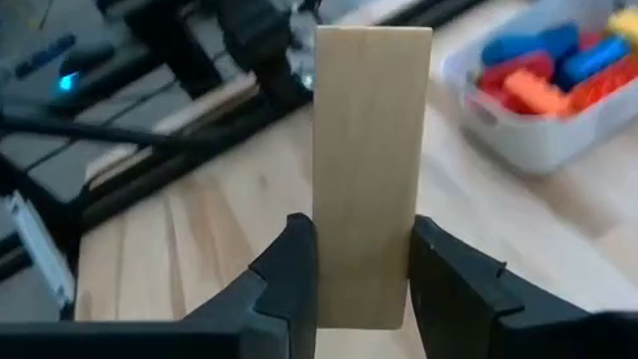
how far is it the tan bar at (370,173) to point (451,33)
(A) 22.5 in (B) 11.1 in (C) 15.8 in (D) 7.8 in
(A)
Answer this for the image: point (489,99) closer to the camera than the tan bar at (370,173)?
(A) No (B) Yes
(A)
How far do you reckon point (542,193) is from point (330,267)?
(A) 45.4 in (B) 13.7 in (C) 24.9 in
(B)
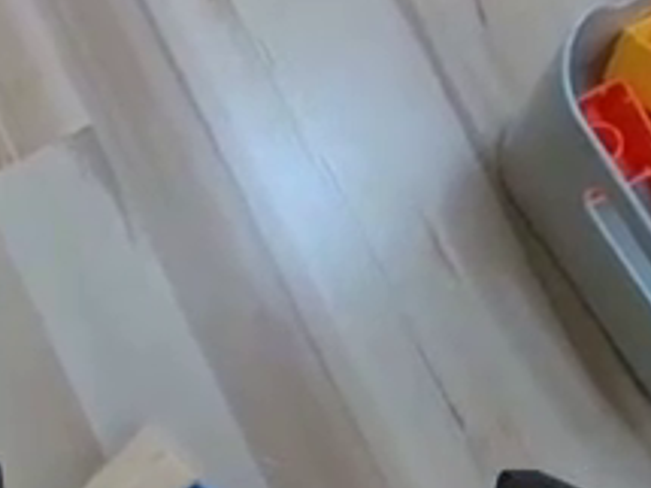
how far is it point (277,477) to point (158,92)
(A) 8.9 in (B) 5.3 in (C) 24.4 in (D) 14.7 in
(B)
How far do you reckon point (489,456) is from point (146,195)?
(A) 3.2 in (B) 5.6 in
(B)
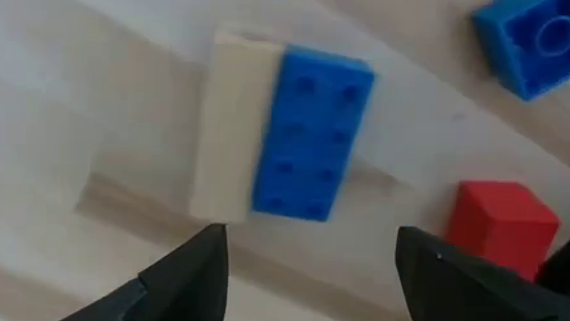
how far is it the tan block at (229,124) to the blue block at (313,132)
(A) 1.3 in (B) 1.8 in (C) 3.9 in (D) 2.7 in
(A)
How far do you reckon the red block at (504,227) is from point (373,79)?
(A) 1.7 in (B) 0.9 in (C) 3.1 in
(C)
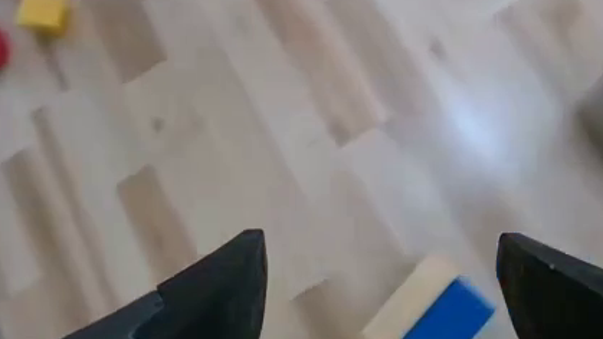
how far is it point (369,266) to point (30,124)
(A) 12.6 in (B) 7.2 in
(A)
How far do you reckon point (443,312) is from point (402,170)?
(A) 7.0 in (B) 4.1 in
(B)
